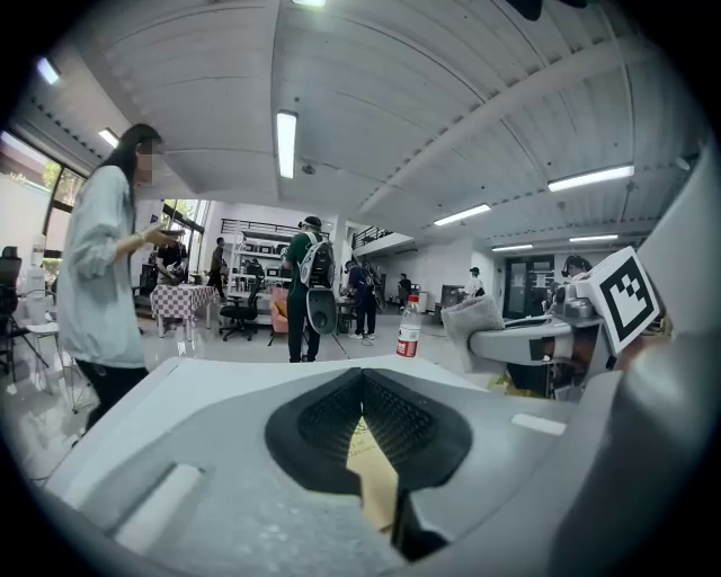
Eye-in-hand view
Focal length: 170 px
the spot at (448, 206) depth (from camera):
333.4 cm.
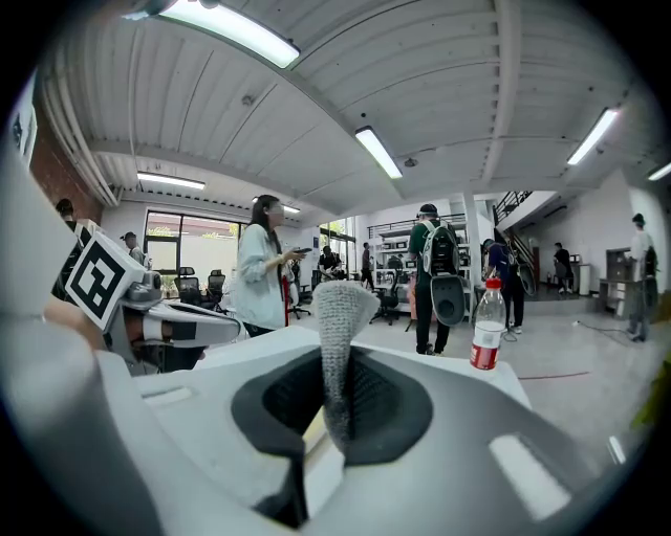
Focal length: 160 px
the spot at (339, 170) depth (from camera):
267.2 cm.
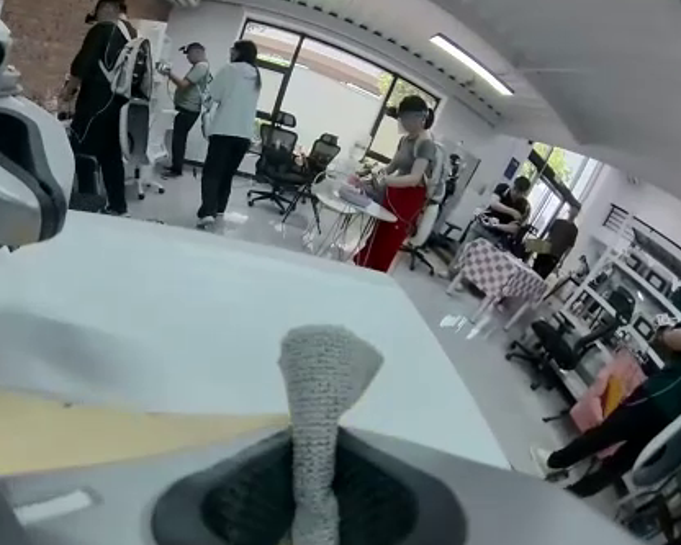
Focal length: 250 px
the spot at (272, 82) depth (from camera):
341.4 cm.
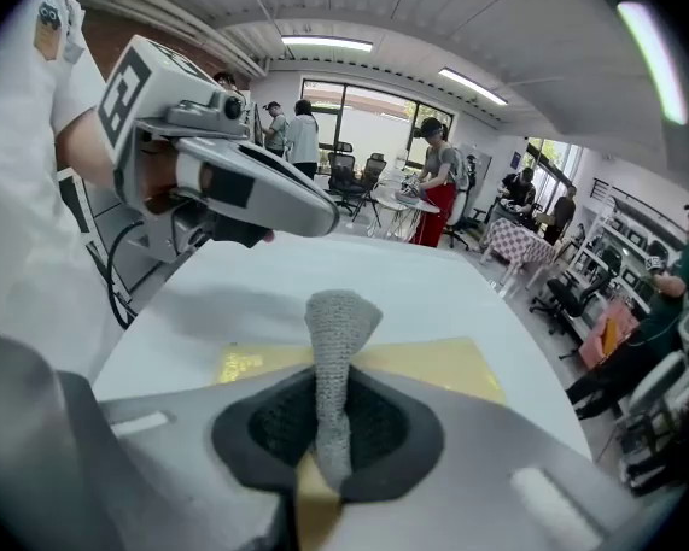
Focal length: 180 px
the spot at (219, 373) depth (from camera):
14.3 cm.
